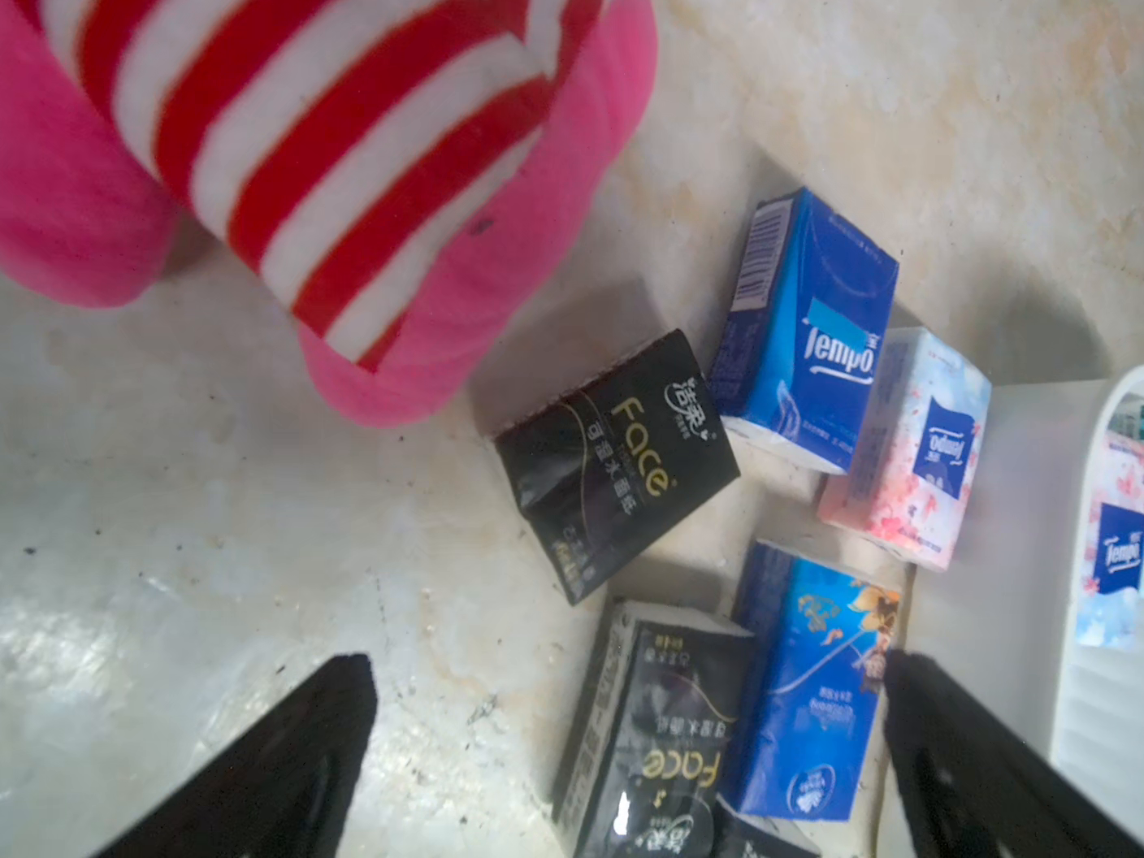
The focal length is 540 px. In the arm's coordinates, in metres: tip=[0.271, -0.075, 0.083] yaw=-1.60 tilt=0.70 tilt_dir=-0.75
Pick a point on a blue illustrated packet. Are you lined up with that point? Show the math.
Blue illustrated packet: pixel (817, 616)
Where the gripper would land if lowered vertically: (519, 568)
Gap right in the picture ≈ 0.089 m
Gap up in the picture ≈ -0.019 m
Picture right, in the arm's axes = (cos(yaw), sin(yaw)) = (cos(-1.60), sin(-1.60)) = (-0.029, -1.000)
Picture up, in the arm's axes = (-sin(yaw), cos(yaw)) = (1.000, -0.029)
Move = gap right × picture right + gap up × picture up = 0.089 × (-0.029, -1.000) + (-0.019) × (1.000, -0.029) = (-0.022, -0.088) m
Goal = tip + move = (0.271, -0.075) + (-0.022, -0.088) = (0.249, -0.163) m
Distance to move = √((-0.022)² + (-0.088)²) = 0.091 m
Lined up (within 0.02 m)? 0.091 ≥ 0.02, so no
